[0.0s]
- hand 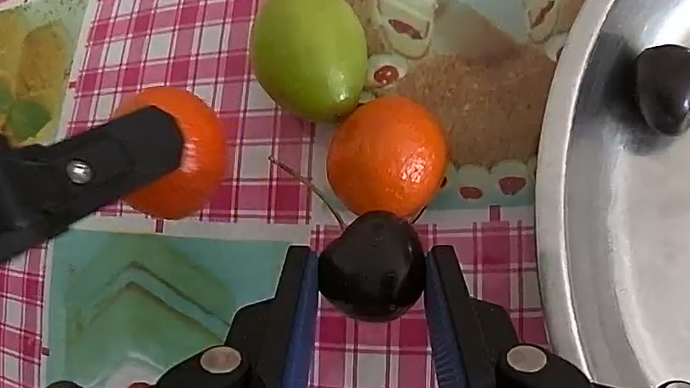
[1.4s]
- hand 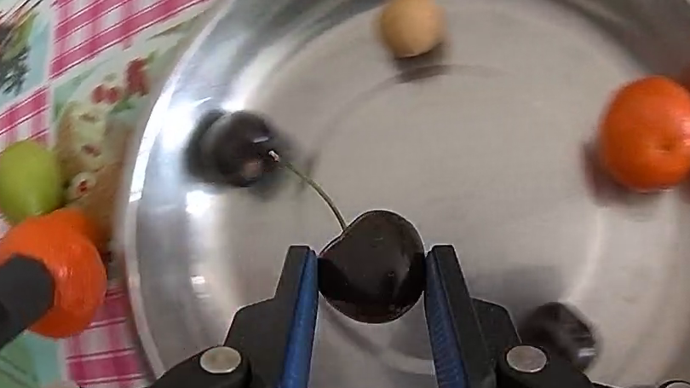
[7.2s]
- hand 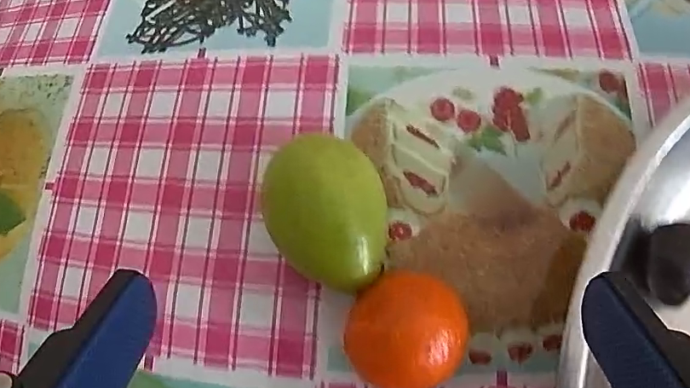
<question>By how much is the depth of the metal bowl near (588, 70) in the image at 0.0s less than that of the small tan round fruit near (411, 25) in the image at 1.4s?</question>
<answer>2.0 inches</answer>
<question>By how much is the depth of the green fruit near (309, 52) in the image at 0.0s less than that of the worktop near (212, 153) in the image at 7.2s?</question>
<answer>1.6 inches</answer>
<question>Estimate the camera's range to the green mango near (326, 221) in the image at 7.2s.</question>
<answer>5.8 inches</answer>
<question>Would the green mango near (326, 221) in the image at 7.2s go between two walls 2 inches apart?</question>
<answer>Yes</answer>
